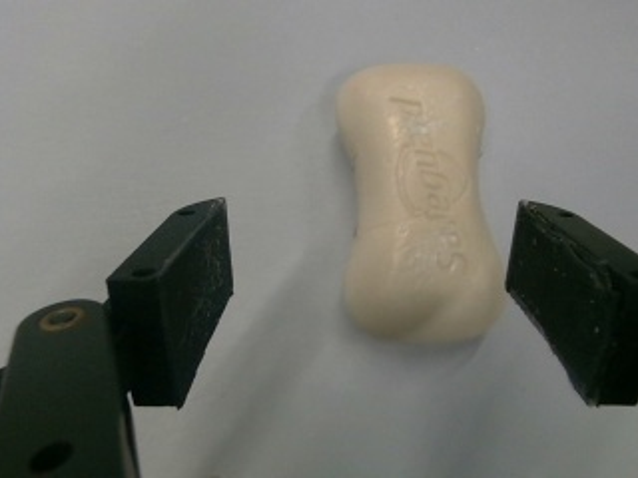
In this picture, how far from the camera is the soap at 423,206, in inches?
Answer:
5.2 in
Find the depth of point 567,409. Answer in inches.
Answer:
5.7 in
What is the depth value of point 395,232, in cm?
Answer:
13.0 cm
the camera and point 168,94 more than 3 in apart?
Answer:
Yes
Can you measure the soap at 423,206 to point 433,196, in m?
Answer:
0.005 m
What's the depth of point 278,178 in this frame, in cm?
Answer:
16.3 cm
